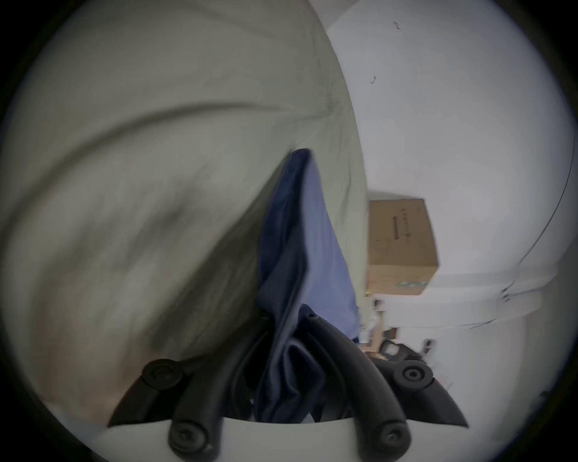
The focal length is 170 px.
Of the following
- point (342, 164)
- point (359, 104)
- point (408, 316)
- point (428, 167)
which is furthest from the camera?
point (408, 316)

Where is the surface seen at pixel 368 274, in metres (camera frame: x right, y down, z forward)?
(0.544, 0.296, 1.083)

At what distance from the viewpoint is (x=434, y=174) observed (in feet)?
2.930

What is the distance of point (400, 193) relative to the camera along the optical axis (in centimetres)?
115.6

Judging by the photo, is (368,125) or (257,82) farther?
(368,125)

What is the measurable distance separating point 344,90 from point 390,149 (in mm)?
565

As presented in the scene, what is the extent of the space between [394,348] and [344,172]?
0.385 meters

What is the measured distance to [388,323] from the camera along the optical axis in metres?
2.510

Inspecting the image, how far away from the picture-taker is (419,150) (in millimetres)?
826

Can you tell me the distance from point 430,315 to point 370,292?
2396 mm

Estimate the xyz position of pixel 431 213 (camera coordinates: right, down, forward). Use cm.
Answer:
(122.8, -16.0, 114.6)

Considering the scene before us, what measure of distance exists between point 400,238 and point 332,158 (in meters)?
1.006

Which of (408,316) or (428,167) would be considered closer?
(428,167)

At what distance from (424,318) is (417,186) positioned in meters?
2.767

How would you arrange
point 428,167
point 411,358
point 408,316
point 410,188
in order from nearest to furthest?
1. point 411,358
2. point 428,167
3. point 410,188
4. point 408,316

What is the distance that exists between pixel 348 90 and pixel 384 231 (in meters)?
0.945

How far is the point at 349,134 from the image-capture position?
47.4 cm

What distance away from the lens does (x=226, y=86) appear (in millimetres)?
72

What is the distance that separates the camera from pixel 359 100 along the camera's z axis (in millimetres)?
738

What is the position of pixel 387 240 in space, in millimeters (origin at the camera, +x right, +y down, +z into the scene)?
(666, 61, 1037)

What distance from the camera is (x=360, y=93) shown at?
2.303ft

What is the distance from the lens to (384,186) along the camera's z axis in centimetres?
116.7

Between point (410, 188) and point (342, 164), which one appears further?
point (410, 188)
